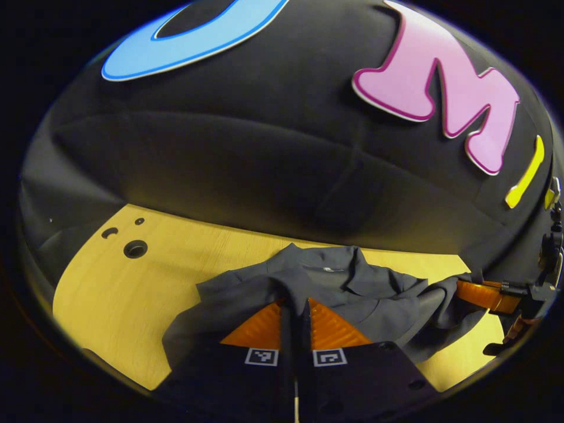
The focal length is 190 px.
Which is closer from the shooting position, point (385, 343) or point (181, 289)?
point (385, 343)

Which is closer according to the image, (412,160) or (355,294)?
(412,160)

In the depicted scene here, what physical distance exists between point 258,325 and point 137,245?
1.096 ft

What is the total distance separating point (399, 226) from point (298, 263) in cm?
22.4

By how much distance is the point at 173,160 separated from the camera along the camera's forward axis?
0.814 feet

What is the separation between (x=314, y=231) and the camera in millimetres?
359

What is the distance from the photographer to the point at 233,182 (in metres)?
0.277

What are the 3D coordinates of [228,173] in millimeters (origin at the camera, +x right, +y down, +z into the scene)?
(-80, -64, 264)

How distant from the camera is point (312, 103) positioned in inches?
7.12

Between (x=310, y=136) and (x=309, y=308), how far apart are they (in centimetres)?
20.8

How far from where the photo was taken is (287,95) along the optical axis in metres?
0.176

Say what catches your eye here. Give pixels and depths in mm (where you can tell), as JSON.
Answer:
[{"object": "dark grey collared garment", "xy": [333, 288], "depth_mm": 307}, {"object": "light wooden tabletop", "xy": [116, 288]}]

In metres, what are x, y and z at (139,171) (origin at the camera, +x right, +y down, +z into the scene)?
(-0.263, -0.083, 0.266)

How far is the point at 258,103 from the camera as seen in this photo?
0.185 m

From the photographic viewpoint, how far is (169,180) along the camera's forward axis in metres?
0.281

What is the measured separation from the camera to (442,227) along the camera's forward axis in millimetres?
320

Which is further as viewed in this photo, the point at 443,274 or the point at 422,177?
the point at 443,274

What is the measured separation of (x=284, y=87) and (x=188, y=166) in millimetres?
186
